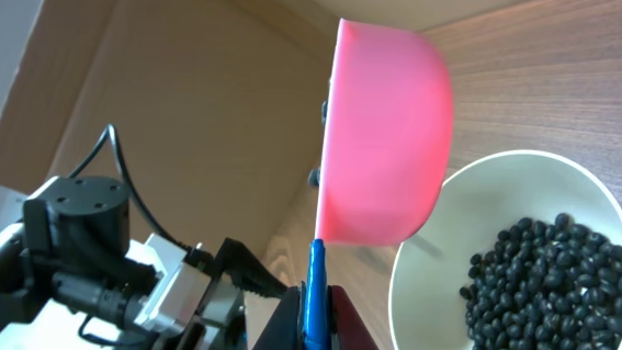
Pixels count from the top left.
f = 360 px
Input: Tell me if the point at column 303, row 137 is nearer to the camera than 600 millimeters. Yes or no?
Output: no
Input: Which one is closer to the lens, the point at column 590, row 134 or the point at column 319, row 20, in this image? Tell me briefly.
Output: The point at column 590, row 134 is closer to the camera.
Input: Report the point-to-point distance between the point at column 590, row 134 and the point at column 319, row 20. (Unit: millimeters) A rough figure will do. Tell me briefly.
Output: approx 720 millimeters
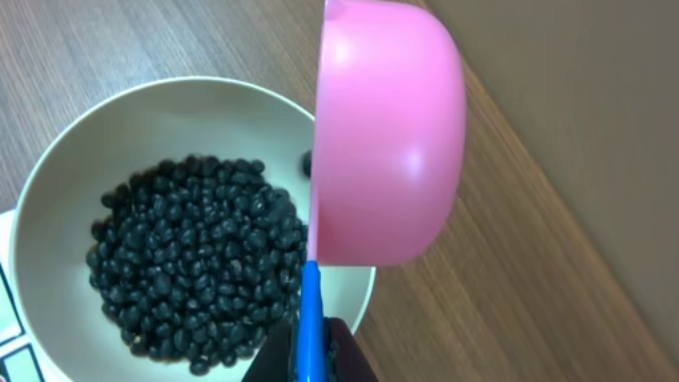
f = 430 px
Input: Tell me if the point at column 382, row 125 is nearer to the camera than 300 millimeters. Yes or no?
Output: yes
Input: Which one is closer to the lens, the point at column 493, row 151 or the point at column 437, row 298, in this image? Tell me briefly.
Output: The point at column 437, row 298 is closer to the camera.
Input: Report the point-to-point distance between the point at column 382, row 125 and the point at column 665, row 313. (Unit: millimeters) A rough figure will do. Tell me briefly.
Output: approx 393 millimeters
